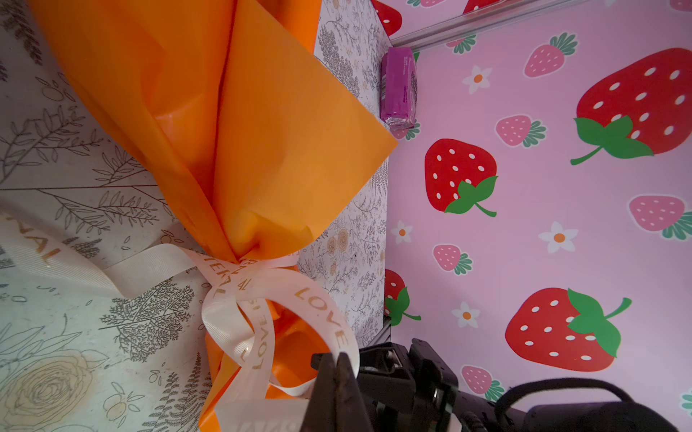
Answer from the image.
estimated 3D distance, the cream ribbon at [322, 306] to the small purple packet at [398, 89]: 21.5 in.
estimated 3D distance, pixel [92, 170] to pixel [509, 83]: 29.3 in.
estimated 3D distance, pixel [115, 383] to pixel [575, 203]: 29.6 in.
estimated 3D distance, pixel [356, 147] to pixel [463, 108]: 24.7 in.
